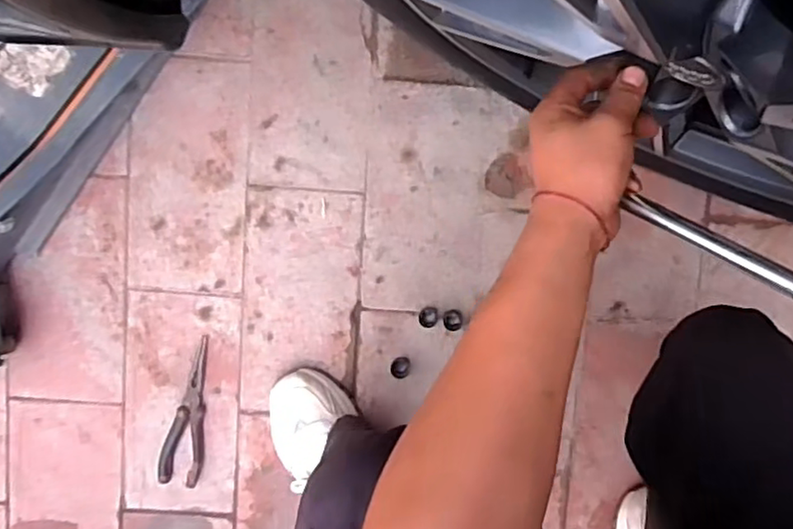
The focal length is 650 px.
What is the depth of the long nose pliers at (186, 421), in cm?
85.2
